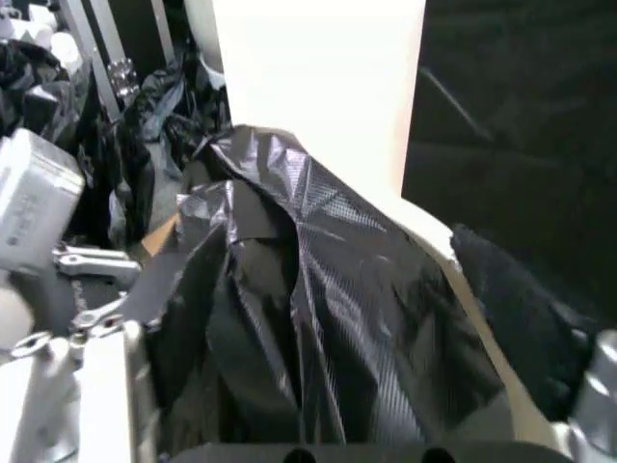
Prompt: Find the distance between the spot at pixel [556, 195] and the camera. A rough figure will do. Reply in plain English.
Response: That's 13 in.

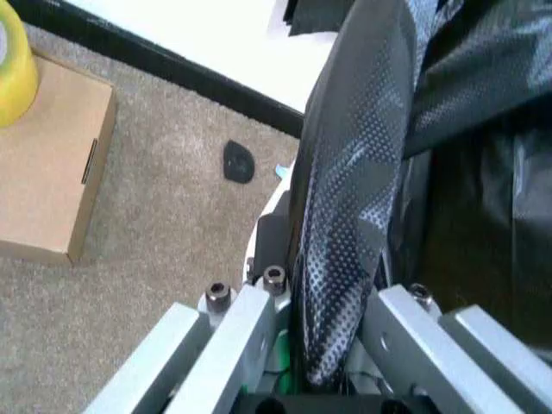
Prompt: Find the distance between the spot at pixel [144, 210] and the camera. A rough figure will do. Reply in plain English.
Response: That's 16 in.

